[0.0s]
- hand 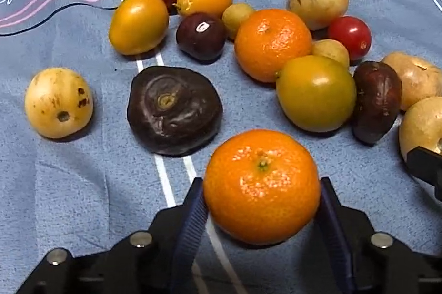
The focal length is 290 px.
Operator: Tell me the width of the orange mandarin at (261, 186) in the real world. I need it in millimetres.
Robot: approx. 43 mm
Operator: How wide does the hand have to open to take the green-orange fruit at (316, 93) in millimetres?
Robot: approx. 39 mm
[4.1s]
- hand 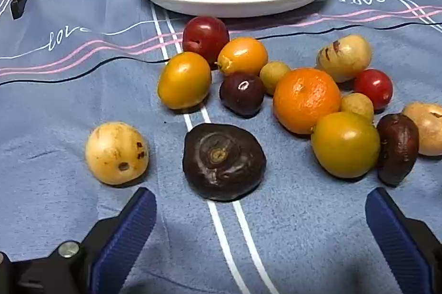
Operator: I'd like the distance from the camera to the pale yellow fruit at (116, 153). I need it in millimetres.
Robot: approx. 147 mm
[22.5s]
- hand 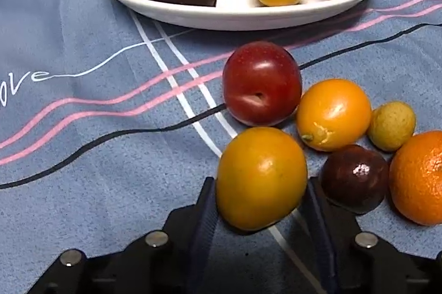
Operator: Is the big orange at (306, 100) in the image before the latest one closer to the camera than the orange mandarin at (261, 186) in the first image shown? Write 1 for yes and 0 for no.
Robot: 0
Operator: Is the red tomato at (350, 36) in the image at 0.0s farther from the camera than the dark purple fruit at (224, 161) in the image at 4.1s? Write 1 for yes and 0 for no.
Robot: 1
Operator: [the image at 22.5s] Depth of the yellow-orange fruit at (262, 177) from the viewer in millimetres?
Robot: approx. 103 mm
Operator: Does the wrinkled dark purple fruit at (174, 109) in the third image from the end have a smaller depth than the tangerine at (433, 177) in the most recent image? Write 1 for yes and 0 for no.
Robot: 0
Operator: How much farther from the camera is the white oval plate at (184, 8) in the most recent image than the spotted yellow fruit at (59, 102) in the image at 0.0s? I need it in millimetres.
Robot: 38 mm
